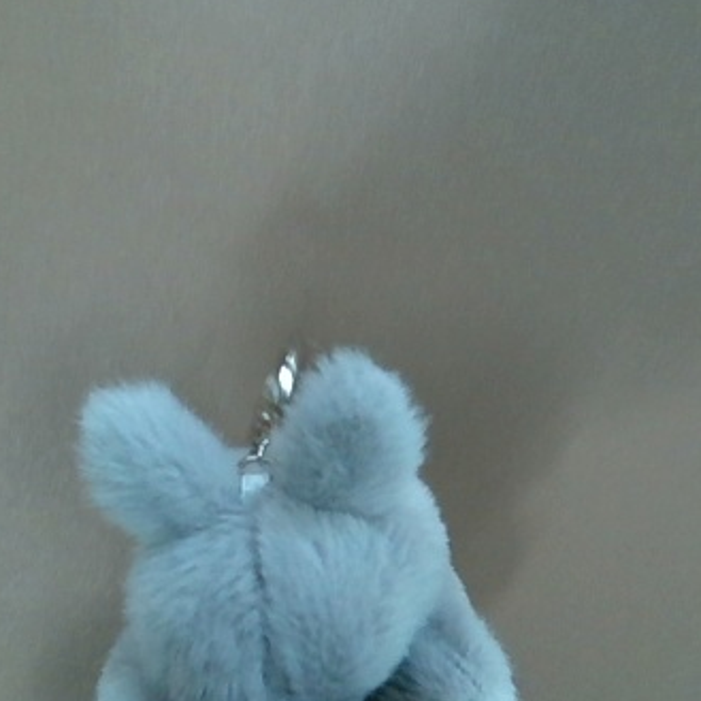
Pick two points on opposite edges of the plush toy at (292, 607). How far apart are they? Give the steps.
Actual size ≈ 6.3 cm
Edges: (101, 675), (447, 553)
Size in the image = √((447 − 101)² + (675 − 553)²) = 367 px
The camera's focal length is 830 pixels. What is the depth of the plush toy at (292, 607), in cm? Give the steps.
Depth = focal length × actual size / size in the image = 830 × 6.3 / 367 = 14.2 cm
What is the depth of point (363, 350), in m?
0.205
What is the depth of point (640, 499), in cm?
21.6
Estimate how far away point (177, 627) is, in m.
0.126
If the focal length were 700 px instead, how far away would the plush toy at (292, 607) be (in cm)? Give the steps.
Depth = focal length × actual size / size in the image = 700 × 6.3 / 367 = 12.0 cm
